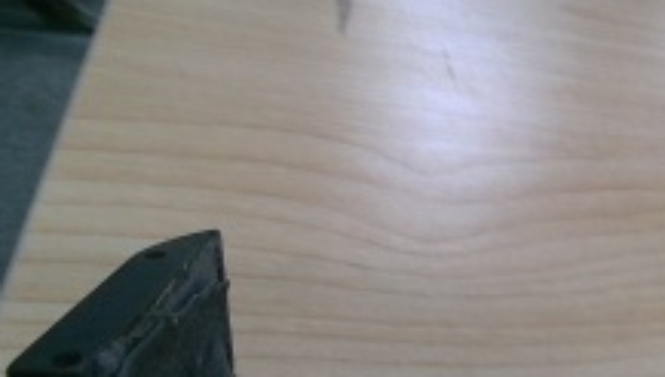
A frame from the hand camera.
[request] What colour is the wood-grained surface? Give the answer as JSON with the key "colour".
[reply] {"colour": "light brown"}
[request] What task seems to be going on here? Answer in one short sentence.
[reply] No clear task can be seen, as the gripper is just over a mostly bare surface with nothing in its grasp in view.
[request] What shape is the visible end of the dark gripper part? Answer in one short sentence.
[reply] It is an angular wedge that narrows towards its tip.
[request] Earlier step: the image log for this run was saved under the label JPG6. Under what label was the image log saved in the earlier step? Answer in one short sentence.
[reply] The image log was saved under the label JPG6.
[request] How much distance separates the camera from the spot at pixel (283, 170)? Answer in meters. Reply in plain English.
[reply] Roughly 0.172 m.
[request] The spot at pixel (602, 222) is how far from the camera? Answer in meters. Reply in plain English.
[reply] It's roughly 0.174 m from the lens.
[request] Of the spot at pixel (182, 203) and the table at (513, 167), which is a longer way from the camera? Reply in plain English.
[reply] That's the table at (513, 167).
